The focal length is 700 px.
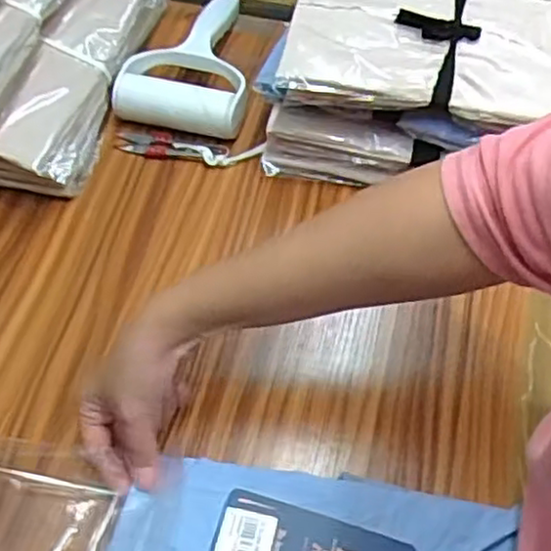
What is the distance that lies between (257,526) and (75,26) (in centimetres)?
44.9

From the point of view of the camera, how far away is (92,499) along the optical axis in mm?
448

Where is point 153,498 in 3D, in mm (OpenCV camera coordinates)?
(-76, 139, 448)

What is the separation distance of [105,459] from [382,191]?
24.7 cm

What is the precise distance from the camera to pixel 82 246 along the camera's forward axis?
1.908ft

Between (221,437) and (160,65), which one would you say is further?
(160,65)

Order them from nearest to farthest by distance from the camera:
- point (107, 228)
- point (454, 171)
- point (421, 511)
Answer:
1. point (454, 171)
2. point (421, 511)
3. point (107, 228)

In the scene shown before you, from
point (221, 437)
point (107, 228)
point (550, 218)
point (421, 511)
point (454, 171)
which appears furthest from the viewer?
point (107, 228)

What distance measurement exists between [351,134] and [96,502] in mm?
336

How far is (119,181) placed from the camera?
24.43 inches

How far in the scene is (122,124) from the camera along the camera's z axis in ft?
2.11

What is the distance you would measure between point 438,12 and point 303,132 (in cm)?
14.2

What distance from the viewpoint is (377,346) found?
537mm

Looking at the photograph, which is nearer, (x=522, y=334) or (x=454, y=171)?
(x=454, y=171)

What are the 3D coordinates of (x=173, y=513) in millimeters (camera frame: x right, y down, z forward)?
(-63, 146, 441)

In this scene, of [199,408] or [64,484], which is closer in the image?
[64,484]

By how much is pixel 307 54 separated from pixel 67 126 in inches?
8.25

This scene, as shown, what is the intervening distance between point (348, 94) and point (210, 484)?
29.6cm

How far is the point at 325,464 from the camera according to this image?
0.49m

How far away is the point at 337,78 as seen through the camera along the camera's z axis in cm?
52.7

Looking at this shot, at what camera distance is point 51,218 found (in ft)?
1.95

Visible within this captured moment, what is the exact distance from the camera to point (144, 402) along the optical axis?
0.44 metres

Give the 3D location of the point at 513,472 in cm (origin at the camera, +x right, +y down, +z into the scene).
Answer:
(16.5, 13.6, 48.4)
